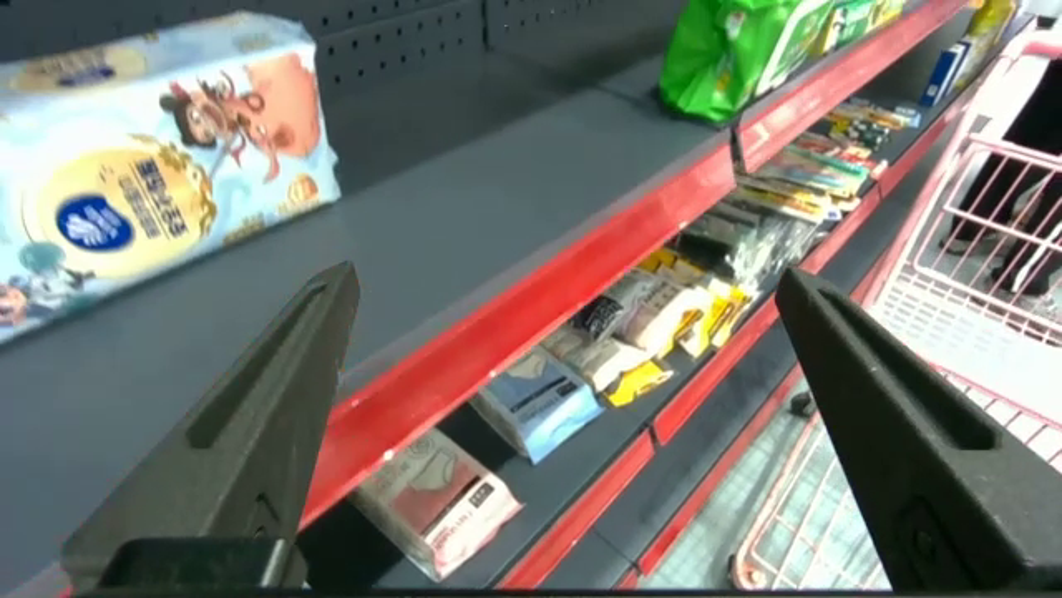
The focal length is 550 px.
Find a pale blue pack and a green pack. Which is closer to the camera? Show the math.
Pale blue pack: at (168, 155), depth ≈ 27.9 cm
Green pack: at (742, 40), depth ≈ 41.6 cm
Comparison: 27.9 < 41.6
Closer: pale blue pack
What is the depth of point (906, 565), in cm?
8.8
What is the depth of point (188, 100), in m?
0.274
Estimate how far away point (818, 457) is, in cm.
118.9
